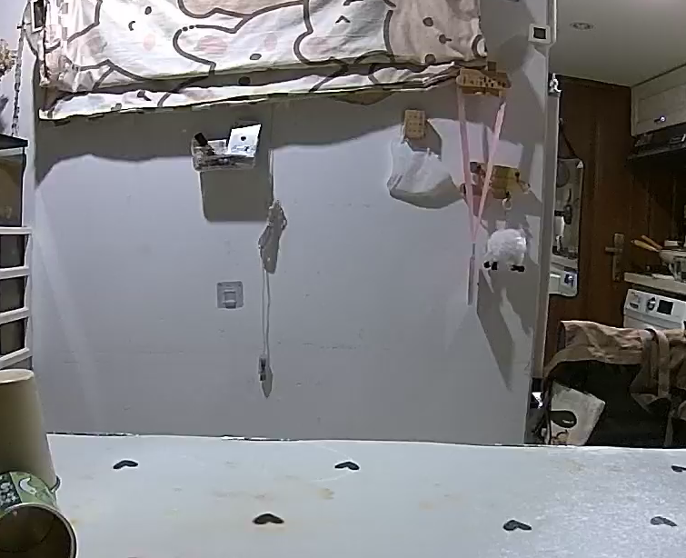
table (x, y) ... 452,533
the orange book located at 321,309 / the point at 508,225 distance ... Not in view.
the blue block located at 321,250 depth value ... Can't see any blue block.
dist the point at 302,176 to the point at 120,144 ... 1.3 ft.
